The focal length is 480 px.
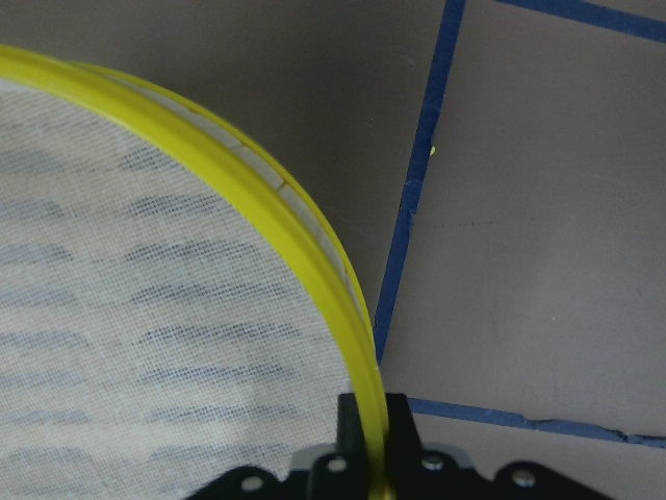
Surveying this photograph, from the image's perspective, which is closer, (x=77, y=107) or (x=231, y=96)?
(x=77, y=107)

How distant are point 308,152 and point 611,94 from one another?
167mm

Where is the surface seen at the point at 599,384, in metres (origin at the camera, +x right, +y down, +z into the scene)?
(0.168, 0.086, 0.307)

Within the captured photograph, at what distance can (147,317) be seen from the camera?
177mm

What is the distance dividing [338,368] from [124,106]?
0.104 metres

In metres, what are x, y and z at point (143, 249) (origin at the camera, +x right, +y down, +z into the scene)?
(-0.067, 0.000, 0.170)

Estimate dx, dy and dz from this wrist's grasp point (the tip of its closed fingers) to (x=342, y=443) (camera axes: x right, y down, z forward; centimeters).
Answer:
(-1.0, -0.7, -3.3)

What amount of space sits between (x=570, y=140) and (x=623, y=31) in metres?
0.060

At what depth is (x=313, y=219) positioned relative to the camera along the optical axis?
0.449 ft

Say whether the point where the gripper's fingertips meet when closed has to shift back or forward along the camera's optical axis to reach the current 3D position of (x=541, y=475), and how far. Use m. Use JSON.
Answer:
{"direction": "back", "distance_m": 0.055}

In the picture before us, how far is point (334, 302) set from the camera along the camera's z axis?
0.412 ft

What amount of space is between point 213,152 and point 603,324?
0.272m

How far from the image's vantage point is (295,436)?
179 mm

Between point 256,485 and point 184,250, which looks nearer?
point 256,485

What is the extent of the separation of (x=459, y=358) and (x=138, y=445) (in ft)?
0.615

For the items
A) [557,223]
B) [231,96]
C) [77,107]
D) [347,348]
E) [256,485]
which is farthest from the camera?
[557,223]

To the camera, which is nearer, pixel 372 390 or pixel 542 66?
pixel 372 390

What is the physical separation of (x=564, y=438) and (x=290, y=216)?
0.929 ft

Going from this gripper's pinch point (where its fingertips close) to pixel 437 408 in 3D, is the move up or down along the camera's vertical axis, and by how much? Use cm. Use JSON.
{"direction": "down", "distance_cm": 4.3}

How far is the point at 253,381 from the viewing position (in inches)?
7.05

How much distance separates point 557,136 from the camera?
26.6 cm

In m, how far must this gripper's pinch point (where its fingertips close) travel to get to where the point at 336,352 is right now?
0.026

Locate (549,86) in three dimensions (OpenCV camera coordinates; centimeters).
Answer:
(11.5, -8.7, 25.9)

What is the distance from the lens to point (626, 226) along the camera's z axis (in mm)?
280

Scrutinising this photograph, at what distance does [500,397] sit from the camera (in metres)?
0.306

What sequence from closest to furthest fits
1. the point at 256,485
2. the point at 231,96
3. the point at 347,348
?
1. the point at 256,485
2. the point at 347,348
3. the point at 231,96

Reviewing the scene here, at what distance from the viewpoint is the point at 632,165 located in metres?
0.271
